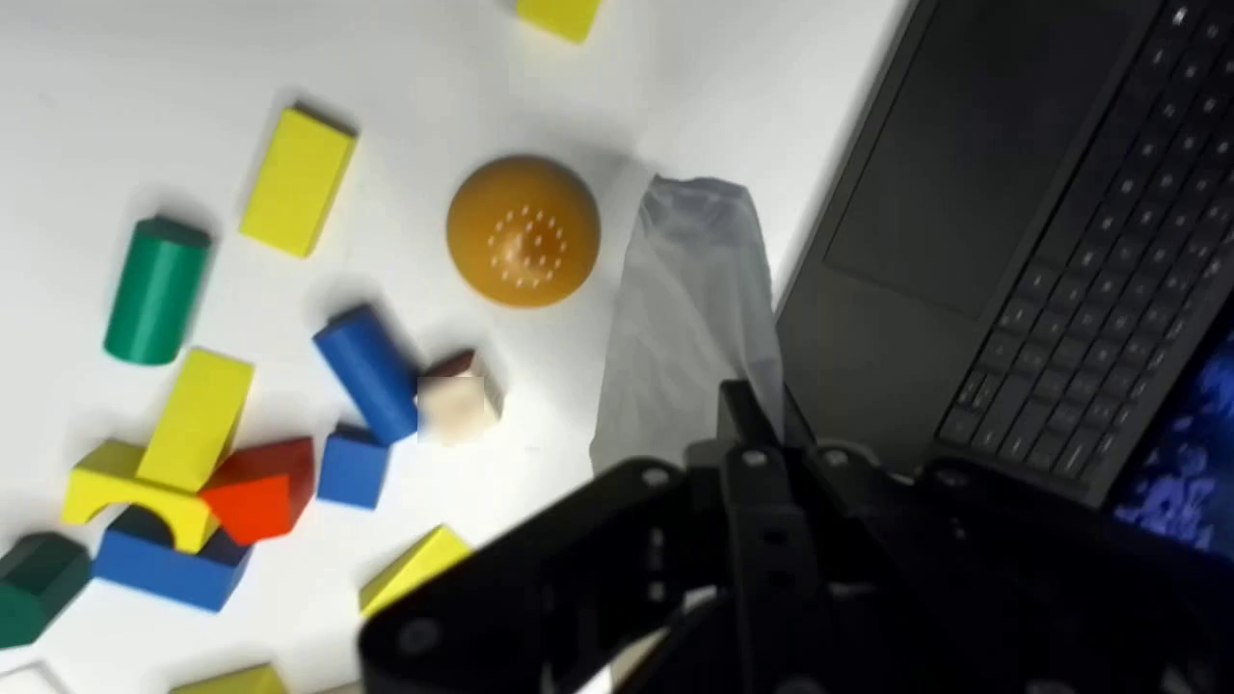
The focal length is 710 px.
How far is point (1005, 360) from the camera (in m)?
0.372
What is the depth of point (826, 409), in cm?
37.4
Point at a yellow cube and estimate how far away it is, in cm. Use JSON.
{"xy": [190, 441], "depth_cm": 33.3}
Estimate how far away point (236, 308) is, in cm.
32.9
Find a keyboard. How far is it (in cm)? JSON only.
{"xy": [1129, 258], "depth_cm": 36.0}
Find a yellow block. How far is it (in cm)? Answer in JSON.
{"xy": [310, 147], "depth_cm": 29.5}
